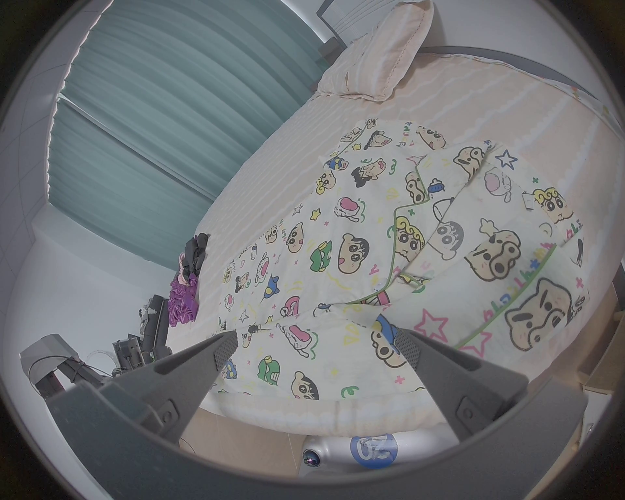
depth of the spot at [317, 301] = 8.4 inches.
measured depth of the spot at [428, 117] = 8.5 inches.
the spot at [346, 317] z distance from camera = 6.5 inches.
closer to viewer the spot at [459, 187] vs the spot at [271, 378] = The spot at [459, 187].
the spot at [375, 279] depth (from camera) = 6.8 inches.
